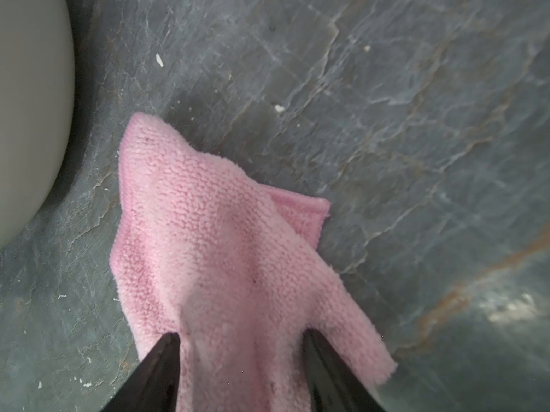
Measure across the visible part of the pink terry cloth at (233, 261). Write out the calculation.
Actual span ≈ 10.5 cm
Edges: (122, 308), (321, 225)
Span in pixels = √((321 - 122)² + (308 - 225)²) = 216 px
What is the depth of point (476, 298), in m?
0.079
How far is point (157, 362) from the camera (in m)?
0.075
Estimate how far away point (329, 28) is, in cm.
9.5
